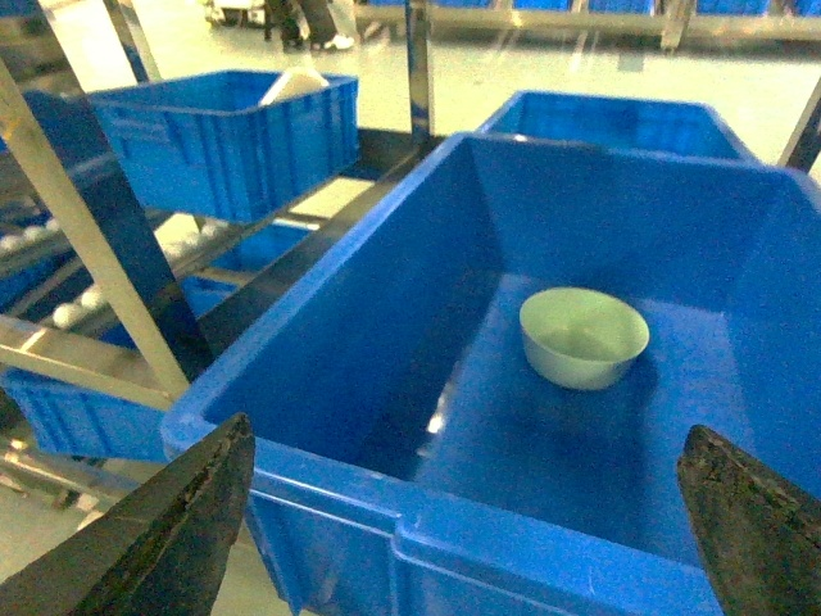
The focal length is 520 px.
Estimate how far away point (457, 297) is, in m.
0.615
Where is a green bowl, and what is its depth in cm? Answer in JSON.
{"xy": [585, 335], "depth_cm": 54.9}
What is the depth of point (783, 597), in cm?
7.5
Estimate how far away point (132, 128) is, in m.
0.749
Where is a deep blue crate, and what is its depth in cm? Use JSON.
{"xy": [423, 538], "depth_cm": 17.5}
